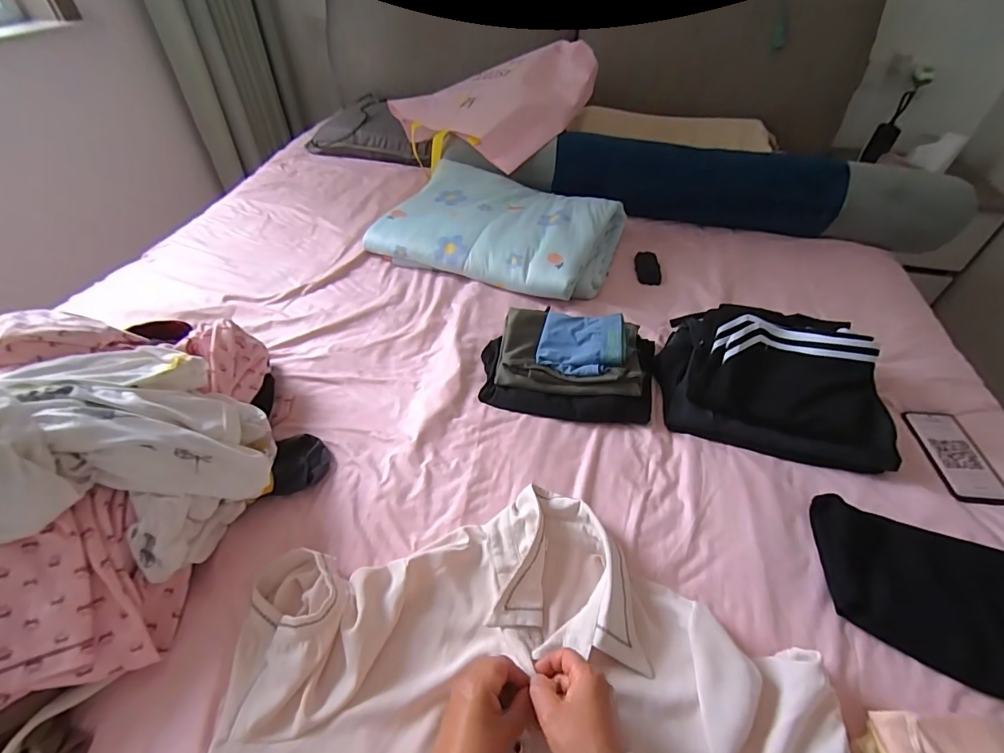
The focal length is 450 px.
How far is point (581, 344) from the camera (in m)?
0.748
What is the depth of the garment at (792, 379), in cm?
73.3
